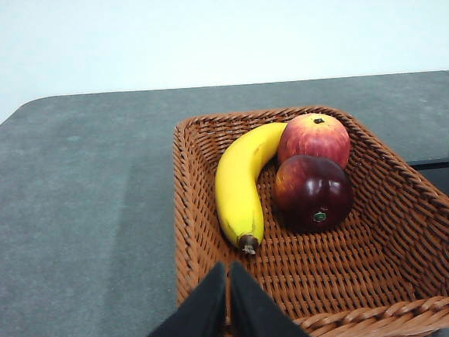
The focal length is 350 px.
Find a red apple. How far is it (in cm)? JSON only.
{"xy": [313, 139], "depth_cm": 33.8}
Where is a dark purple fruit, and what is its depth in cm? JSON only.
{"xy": [313, 192], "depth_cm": 28.3}
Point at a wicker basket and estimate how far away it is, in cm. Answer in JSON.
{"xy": [385, 312], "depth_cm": 18.4}
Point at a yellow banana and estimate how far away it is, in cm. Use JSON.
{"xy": [241, 182], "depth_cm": 31.0}
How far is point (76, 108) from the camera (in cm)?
64.7
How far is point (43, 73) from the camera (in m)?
0.686
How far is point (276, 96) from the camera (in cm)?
67.5
